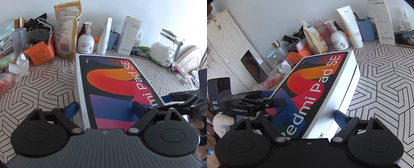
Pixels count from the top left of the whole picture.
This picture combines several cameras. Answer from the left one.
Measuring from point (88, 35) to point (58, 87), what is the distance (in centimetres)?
26.8

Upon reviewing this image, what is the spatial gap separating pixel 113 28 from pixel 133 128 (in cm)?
55.8

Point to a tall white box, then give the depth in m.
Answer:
[128,35], 0.450 m

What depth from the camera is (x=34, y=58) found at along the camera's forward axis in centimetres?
26.1

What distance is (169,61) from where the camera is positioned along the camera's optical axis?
525mm

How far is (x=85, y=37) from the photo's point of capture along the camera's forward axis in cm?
38.5

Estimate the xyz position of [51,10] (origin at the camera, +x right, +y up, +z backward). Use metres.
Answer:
(-0.262, 0.341, -0.323)

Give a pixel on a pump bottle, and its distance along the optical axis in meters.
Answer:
(86,42), 0.389 meters

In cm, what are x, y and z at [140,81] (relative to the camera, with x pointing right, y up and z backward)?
(8.2, -0.3, -20.8)

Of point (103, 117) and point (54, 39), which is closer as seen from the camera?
point (103, 117)

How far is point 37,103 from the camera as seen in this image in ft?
0.624

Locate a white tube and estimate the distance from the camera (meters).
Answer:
(104, 38), 0.408 meters

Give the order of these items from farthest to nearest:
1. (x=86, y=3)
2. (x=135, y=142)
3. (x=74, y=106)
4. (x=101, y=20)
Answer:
(x=101, y=20) → (x=86, y=3) → (x=74, y=106) → (x=135, y=142)

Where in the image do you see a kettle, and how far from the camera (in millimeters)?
(164,47), 500 millimeters

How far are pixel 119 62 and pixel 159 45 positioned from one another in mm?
450

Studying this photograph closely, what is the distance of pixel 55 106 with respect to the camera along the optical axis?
201 mm

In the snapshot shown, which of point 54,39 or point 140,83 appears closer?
point 140,83

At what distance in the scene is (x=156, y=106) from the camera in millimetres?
161

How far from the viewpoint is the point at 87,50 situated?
415 mm

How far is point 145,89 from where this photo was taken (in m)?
0.191

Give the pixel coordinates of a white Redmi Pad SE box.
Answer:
(110, 82)

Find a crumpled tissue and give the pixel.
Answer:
(19, 67)

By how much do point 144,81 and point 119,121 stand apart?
0.124 metres
